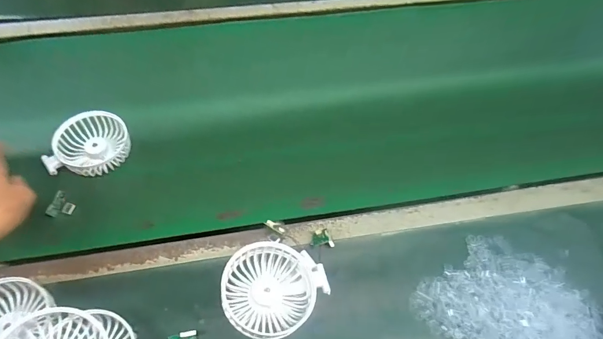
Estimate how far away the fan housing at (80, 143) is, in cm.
46.8
